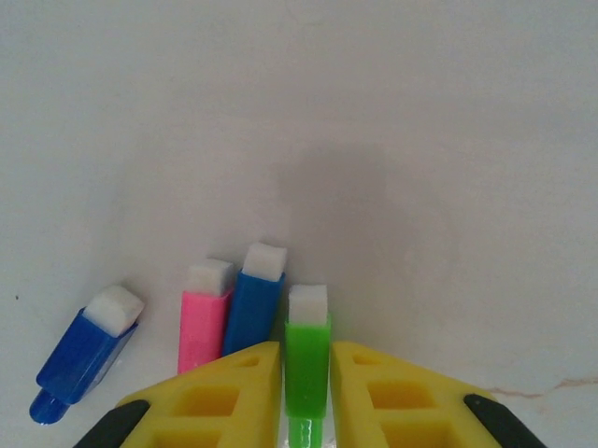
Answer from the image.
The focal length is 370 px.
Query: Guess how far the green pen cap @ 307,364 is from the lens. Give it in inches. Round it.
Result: 3 in
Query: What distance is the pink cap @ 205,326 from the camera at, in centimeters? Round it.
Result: 9 cm
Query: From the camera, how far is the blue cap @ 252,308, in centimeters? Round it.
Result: 9 cm
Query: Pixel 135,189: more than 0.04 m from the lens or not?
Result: yep
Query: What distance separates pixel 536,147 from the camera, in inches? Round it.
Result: 4 in
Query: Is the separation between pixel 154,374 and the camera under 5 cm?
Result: nope
